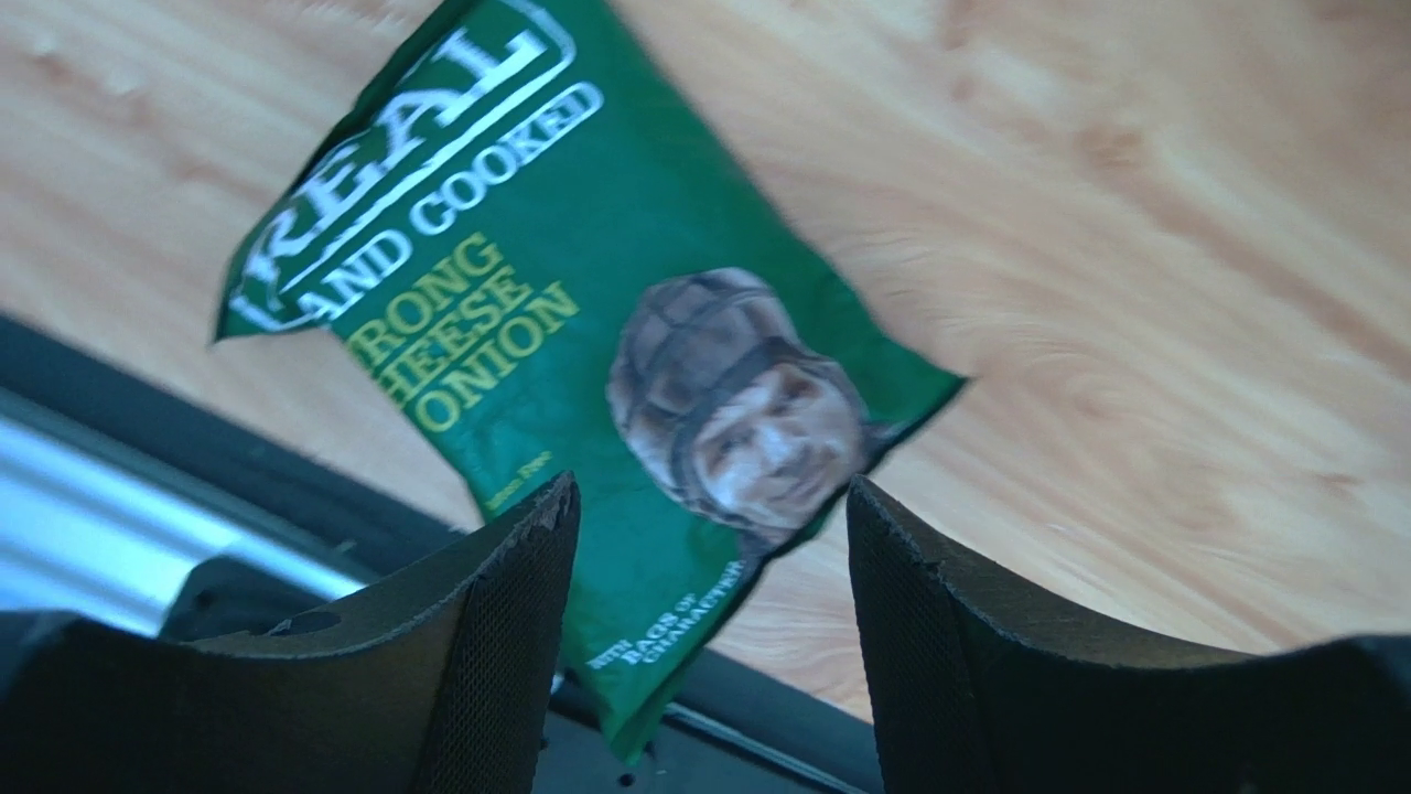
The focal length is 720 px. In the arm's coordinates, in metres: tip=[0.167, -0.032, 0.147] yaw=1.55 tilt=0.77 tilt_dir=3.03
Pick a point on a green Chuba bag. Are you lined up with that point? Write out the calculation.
Green Chuba bag: pixel (536, 249)
Spot straight below the gripper: (691, 439)
Offset right in the image ≈ -0.047 m
Offset up in the image ≈ 0.058 m
Image right, in the arm's axes = (cos(yaw), sin(yaw)) = (cos(1.55), sin(1.55)) = (0.021, 1.000)
Image up, in the arm's axes = (-sin(yaw), cos(yaw)) = (-1.000, 0.021)
Move = offset right × image right + offset up × image up = -0.047 × (0.021, 1.000) + 0.058 × (-1.000, 0.021) = (-0.059, -0.046) m
Goal = tip + move = (0.167, -0.032) + (-0.059, -0.046) = (0.108, -0.078) m
Length of the move = √((-0.059)² + (-0.046)²) = 0.075 m
Lined up (within 0.02 m)? 0.075 ≥ 0.02, so no
